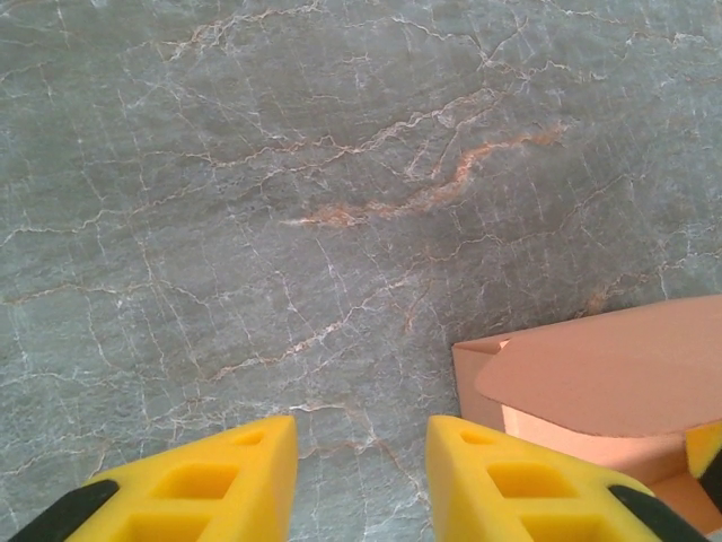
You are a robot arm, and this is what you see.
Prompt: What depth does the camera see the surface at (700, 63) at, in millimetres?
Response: The surface at (700, 63) sits about 317 mm away.

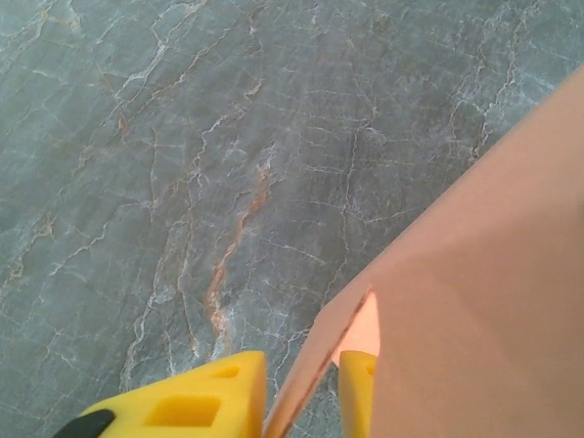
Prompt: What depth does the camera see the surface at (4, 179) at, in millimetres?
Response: The surface at (4, 179) sits about 212 mm away.

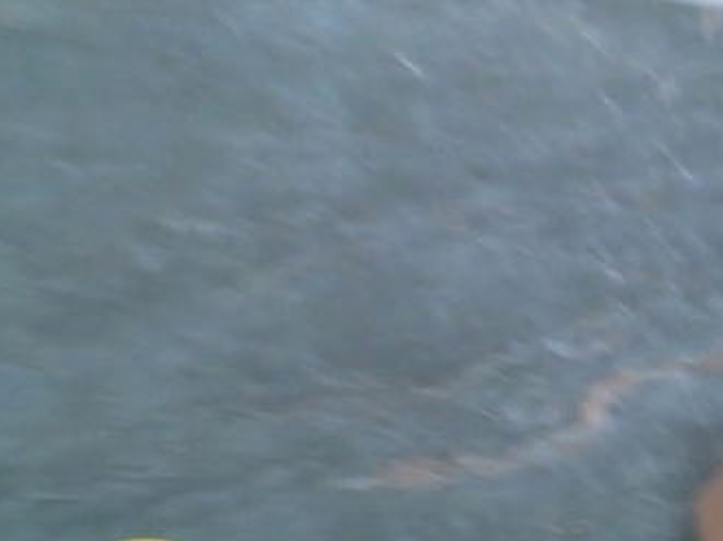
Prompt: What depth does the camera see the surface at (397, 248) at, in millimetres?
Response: The surface at (397, 248) sits about 353 mm away.

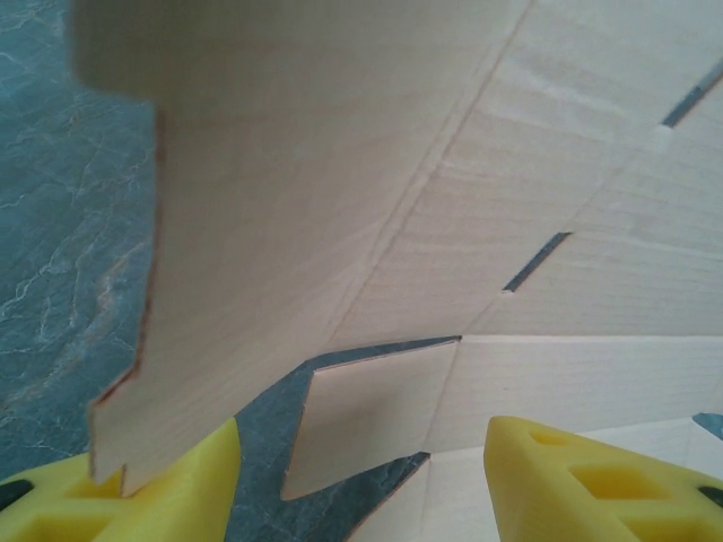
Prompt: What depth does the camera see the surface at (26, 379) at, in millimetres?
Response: The surface at (26, 379) sits about 195 mm away.

